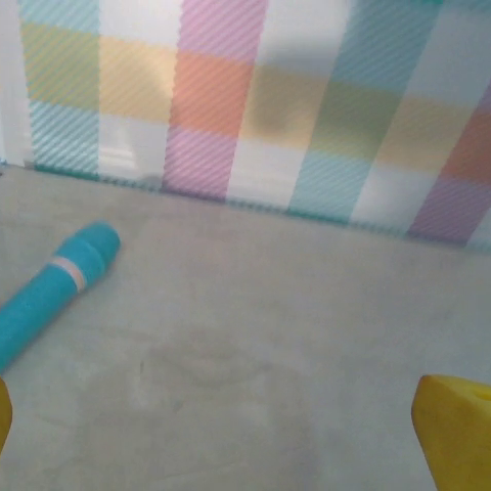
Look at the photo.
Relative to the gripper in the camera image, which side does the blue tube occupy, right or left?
left

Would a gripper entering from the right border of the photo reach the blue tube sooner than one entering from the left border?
no

